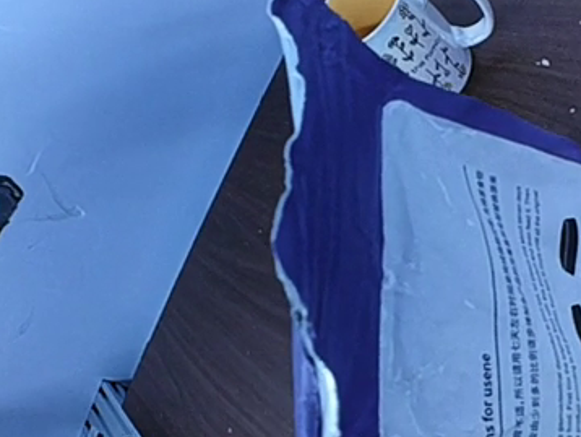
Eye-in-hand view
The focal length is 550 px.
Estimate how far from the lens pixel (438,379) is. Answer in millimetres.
116
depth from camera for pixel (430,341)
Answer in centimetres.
11.8
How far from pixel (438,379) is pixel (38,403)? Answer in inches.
27.7
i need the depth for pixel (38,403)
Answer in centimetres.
66.8
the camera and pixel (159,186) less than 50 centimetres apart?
no
